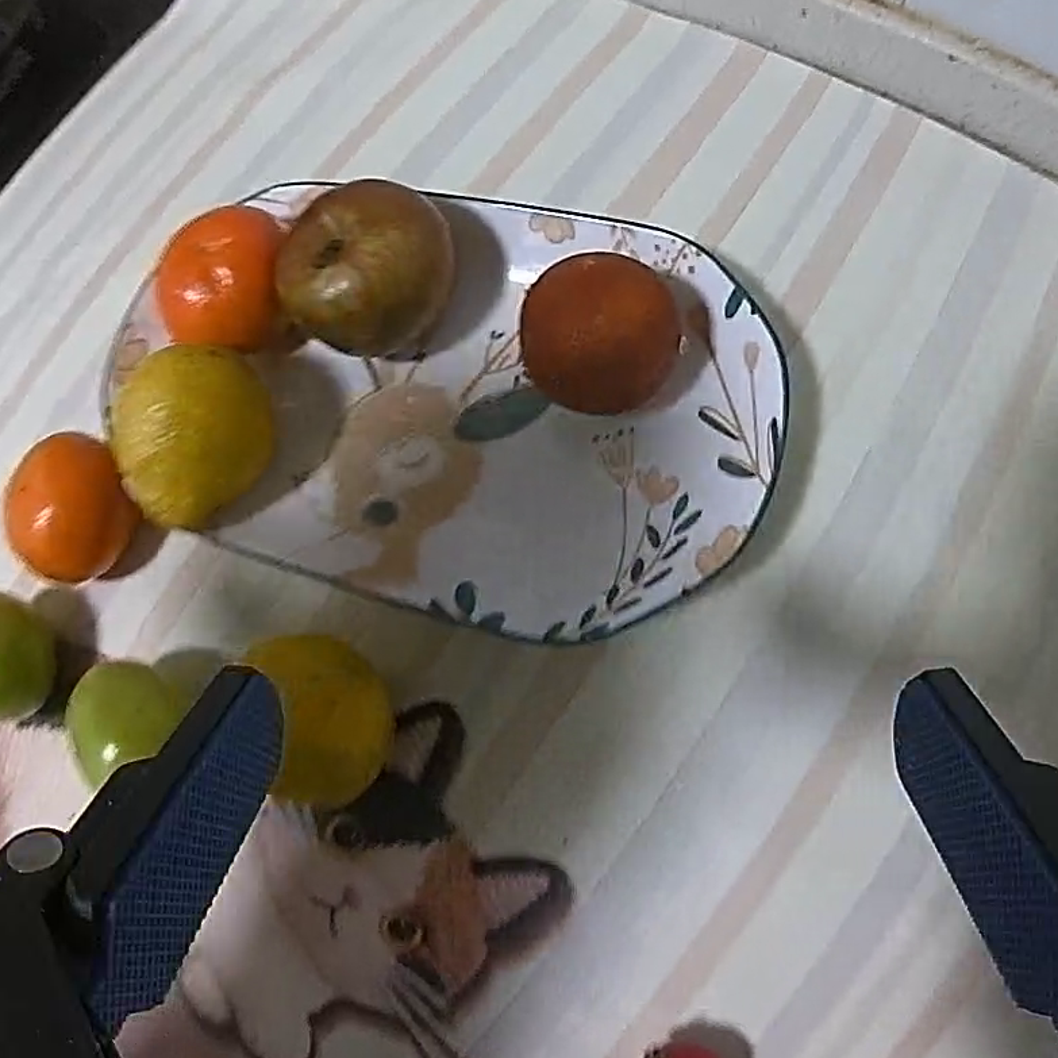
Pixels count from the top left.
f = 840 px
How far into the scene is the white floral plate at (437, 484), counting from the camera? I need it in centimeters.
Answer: The camera is 30.4 centimeters from the white floral plate at (437, 484).
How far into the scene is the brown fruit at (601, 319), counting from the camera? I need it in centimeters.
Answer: The camera is 26.4 centimeters from the brown fruit at (601, 319).
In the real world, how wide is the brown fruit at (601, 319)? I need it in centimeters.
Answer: It measures about 5.3 centimeters.
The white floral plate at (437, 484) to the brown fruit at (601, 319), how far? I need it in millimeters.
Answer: approx 90 millimeters
